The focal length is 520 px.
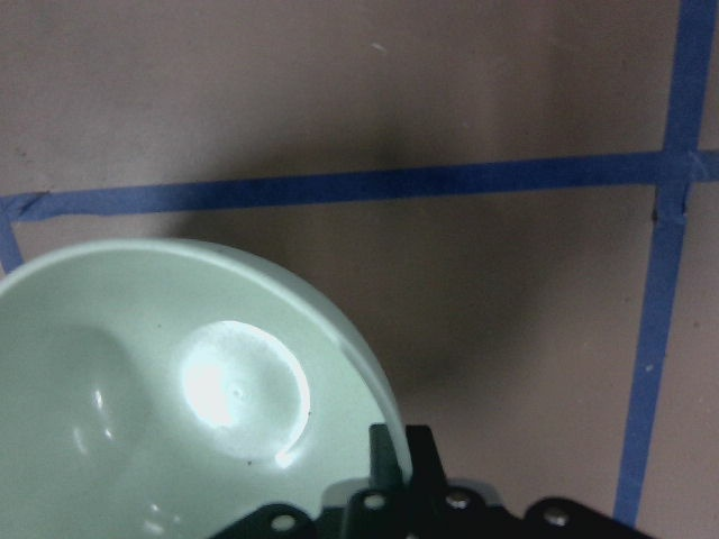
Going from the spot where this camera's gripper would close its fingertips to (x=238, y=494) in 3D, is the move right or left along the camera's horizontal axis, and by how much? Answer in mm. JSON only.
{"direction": "left", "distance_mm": 59}

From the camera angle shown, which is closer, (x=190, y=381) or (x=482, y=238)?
(x=482, y=238)

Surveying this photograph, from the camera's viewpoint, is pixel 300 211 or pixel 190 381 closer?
pixel 300 211

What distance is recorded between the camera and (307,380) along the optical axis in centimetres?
19.4

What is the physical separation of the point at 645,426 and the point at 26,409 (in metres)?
0.23

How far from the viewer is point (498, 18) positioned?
0.15 metres

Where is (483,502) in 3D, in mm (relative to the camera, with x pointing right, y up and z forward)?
(26, -50, 113)

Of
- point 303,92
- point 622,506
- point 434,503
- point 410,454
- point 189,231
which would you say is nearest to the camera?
point 434,503

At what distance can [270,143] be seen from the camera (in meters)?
0.17

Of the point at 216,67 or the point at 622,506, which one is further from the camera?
the point at 622,506

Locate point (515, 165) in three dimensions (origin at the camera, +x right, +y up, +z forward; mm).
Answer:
(49, 33, 166)

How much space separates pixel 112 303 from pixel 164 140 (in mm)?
59

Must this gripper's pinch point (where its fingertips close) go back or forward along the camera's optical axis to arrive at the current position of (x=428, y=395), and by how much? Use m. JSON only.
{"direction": "forward", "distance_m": 0.044}

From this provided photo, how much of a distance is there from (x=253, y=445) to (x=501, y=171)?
0.451ft

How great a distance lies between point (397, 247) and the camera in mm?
181

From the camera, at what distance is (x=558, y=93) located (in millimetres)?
157

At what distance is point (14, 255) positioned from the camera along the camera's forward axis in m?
0.20

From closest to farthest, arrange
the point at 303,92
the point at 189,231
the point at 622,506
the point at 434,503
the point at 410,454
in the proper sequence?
the point at 434,503, the point at 410,454, the point at 303,92, the point at 189,231, the point at 622,506

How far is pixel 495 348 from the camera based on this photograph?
7.60 inches

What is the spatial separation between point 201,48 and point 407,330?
0.385 ft

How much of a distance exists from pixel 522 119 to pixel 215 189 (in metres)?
0.10

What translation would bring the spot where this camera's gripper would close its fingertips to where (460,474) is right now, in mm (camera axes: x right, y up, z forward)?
(29, -28, 59)

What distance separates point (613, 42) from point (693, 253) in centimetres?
7.4

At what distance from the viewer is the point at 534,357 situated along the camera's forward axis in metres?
0.19

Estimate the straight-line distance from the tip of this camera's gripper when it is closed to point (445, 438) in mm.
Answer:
57

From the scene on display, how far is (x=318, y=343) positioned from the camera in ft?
0.59

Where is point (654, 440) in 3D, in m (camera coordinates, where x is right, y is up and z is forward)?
(0.114, -0.067, 0.203)
